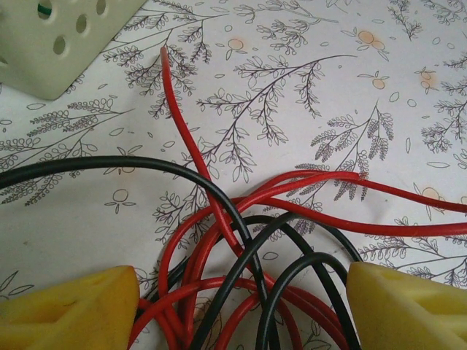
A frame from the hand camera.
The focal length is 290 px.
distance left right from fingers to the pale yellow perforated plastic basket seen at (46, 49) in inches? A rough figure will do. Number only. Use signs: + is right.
-3

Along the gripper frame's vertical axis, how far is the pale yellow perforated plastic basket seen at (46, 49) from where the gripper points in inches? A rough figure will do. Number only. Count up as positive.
3

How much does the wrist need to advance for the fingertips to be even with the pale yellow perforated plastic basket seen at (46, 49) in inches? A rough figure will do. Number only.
2

